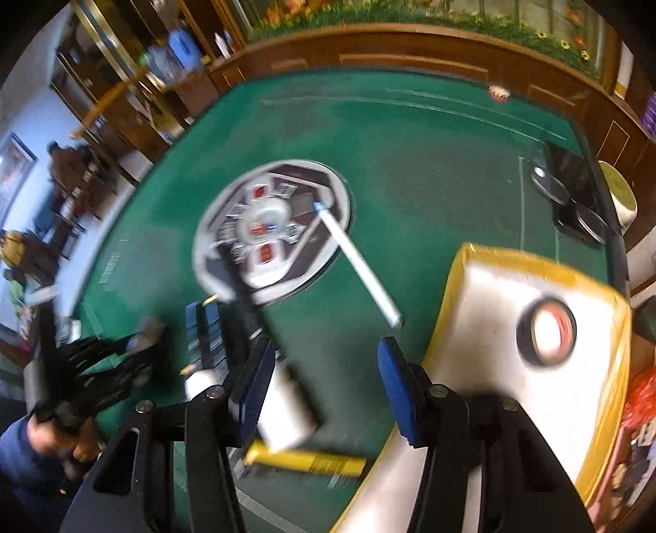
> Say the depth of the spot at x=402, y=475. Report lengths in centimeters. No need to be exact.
14 cm.
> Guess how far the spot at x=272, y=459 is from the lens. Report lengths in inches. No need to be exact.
6 in.
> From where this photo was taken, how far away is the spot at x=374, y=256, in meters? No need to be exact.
0.23 m.
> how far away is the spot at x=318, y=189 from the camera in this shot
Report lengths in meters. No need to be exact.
0.28 m.
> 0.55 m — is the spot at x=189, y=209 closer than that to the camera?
Yes.
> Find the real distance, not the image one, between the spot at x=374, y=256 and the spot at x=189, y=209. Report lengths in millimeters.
289 mm.
